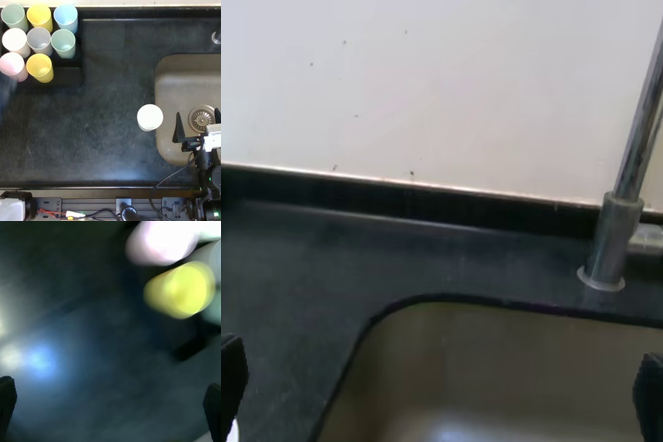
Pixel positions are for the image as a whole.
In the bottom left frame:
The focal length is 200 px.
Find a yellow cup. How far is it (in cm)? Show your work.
Location: (179, 289)
Opposite edges: (171, 269), (191, 315)
Apparent span = √((191 − 171)² + (315 − 269)²) = 50 px
Actual span ≈ 7.3 cm
Distance from the camera = focal length × actual span ÷ apparent span = 200 × 7.3 ÷ 50 = 29.2 cm
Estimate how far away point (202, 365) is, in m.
0.421
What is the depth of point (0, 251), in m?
0.293
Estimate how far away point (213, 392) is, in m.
0.090
